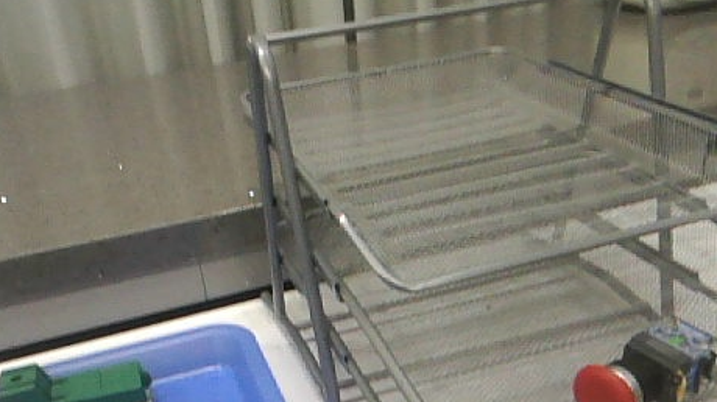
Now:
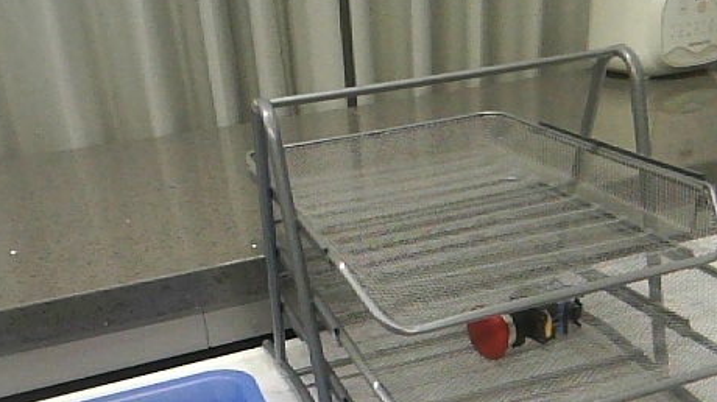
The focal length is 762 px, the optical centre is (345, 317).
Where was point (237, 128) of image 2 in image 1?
[233, 66]
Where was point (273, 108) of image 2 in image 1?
[269, 46]
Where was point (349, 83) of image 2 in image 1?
[348, 17]
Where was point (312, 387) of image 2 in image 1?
[312, 342]
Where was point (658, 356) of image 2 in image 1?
[665, 310]
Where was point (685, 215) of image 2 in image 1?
[696, 161]
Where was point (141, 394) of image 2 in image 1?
[138, 350]
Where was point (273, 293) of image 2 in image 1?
[271, 244]
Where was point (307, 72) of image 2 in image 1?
[305, 4]
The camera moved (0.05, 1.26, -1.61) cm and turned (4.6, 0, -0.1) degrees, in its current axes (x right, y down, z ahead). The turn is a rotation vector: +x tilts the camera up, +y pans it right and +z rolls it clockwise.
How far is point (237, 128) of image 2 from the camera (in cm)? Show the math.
In image 1: (233, 66)
Lens distortion: small
Corrected for the turn = (233, 66) rotated by (-4.6, 0, 0.1) degrees = (236, 132)
Disparity in y = 132 - 128 = 4 px, too small to triangulate
Depth by eye ≈ 126.6 cm
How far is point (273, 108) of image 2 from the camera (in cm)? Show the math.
In image 1: (269, 46)
Lens distortion: small
Corrected for the turn = (269, 46) rotated by (-4.6, 0, 0.1) degrees = (271, 113)
Disparity in y = 113 - 108 = 5 px, too small to triangulate
Depth by eye ≈ 52.7 cm
